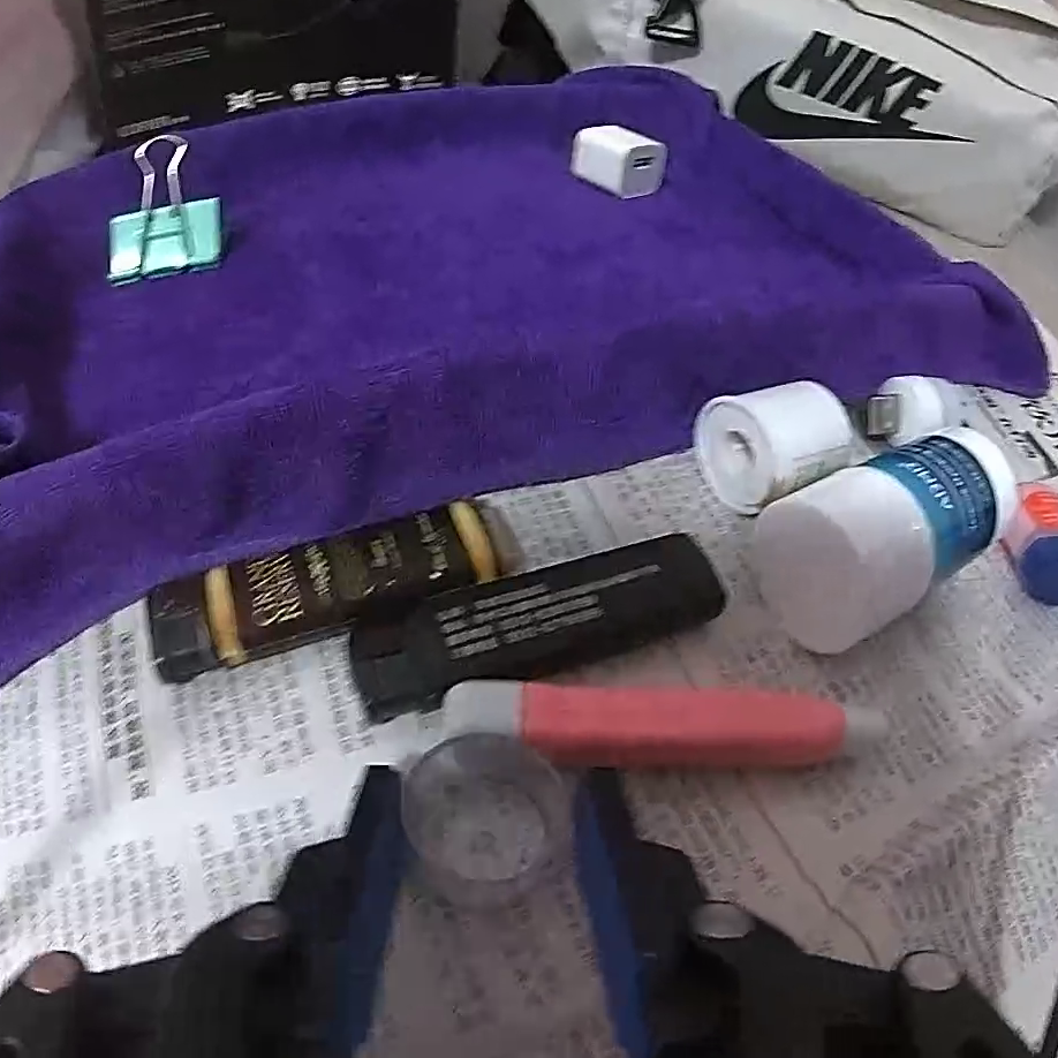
Q1. For my lab report, what is the width of the red pen?
A1. 1.4 cm

Q2. I'd like to know which is nearer the camera: the red pen or the purple towel.
A2. The red pen

Q3. Can you tell how far the teal binder clip is from the camera?
A3. 21.1 cm

